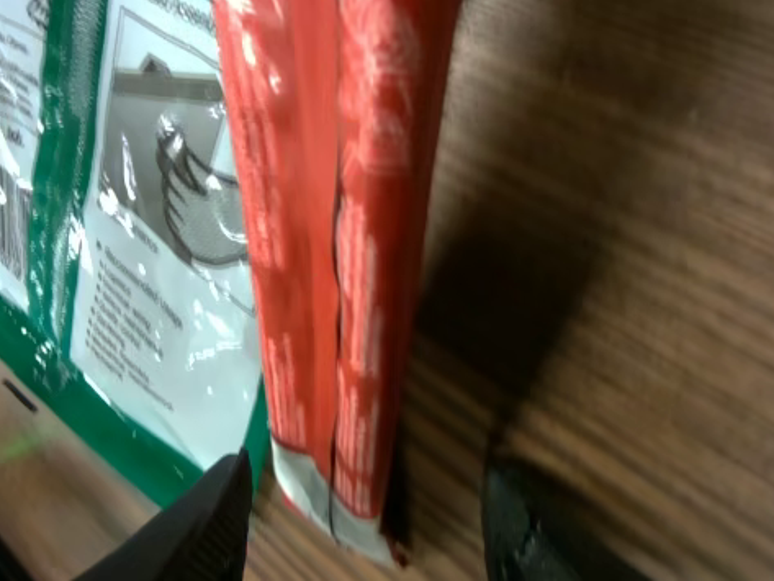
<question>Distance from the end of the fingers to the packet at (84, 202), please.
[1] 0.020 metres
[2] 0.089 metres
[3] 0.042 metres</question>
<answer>2</answer>
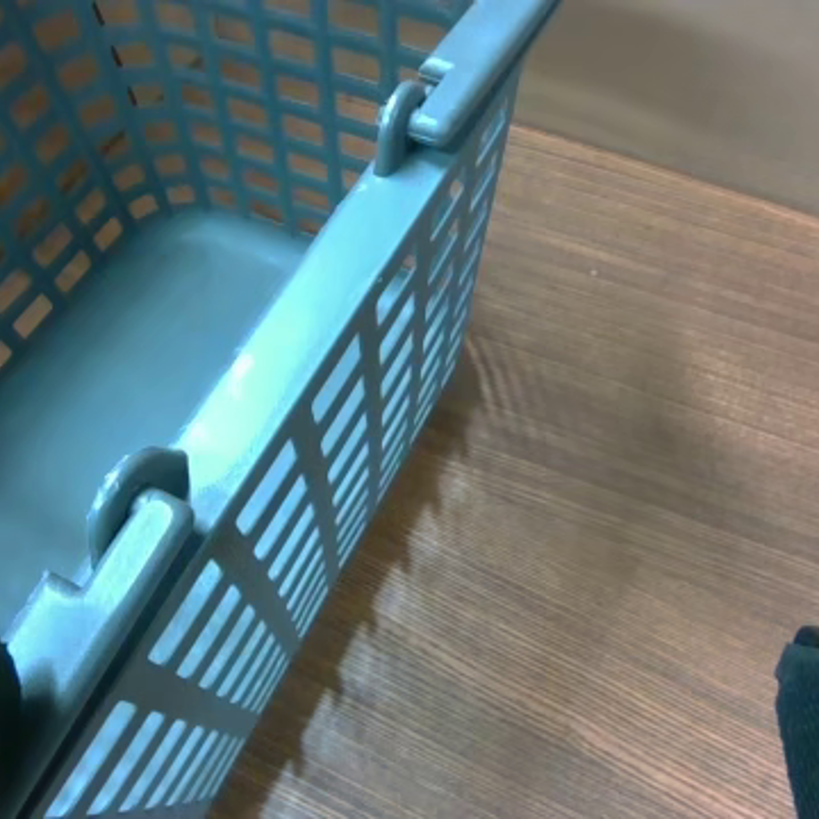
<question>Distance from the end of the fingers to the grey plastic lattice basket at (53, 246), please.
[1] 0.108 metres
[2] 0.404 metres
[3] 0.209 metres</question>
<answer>2</answer>
